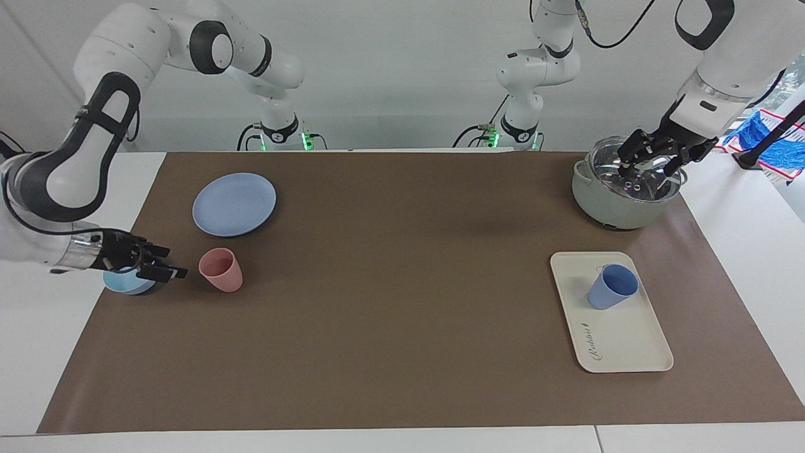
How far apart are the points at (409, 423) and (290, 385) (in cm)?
26.4
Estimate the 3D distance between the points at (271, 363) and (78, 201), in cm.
48.0
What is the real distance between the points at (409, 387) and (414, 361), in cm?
5.7
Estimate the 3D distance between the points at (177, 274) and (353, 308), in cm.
38.3
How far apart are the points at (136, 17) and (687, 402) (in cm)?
131.3
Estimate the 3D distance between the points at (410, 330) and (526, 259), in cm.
36.4
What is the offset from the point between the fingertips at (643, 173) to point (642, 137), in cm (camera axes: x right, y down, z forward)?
-5.9, -4.7, -9.2
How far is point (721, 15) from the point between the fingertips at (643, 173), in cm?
28.9
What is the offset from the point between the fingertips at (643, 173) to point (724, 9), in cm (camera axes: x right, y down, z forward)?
-3.6, -18.3, -22.9
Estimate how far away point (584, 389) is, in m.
0.831
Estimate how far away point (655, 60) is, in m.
1.712
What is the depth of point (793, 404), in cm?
82.9
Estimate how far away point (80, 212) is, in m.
0.581
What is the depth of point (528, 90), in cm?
116.4
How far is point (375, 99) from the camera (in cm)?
181.8
